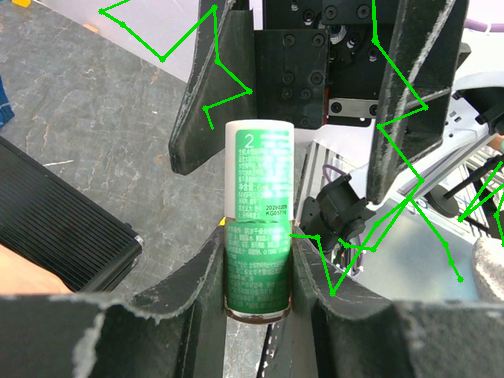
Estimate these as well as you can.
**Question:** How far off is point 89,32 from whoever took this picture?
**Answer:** Looking through the camera, point 89,32 is about 74.8 cm away.

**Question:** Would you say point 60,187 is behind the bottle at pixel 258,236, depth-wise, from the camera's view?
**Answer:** Yes

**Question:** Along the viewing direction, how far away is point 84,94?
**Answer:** The distance between the camera and point 84,94 comes out to 62.5 cm.

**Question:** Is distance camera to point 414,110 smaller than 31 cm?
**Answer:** Yes

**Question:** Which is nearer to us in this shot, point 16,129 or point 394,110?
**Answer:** Looking at point 16,129 and point 394,110, the camera sits closer to point 394,110.

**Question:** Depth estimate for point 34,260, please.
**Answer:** The distance between the camera and point 34,260 comes out to 35.0 cm.

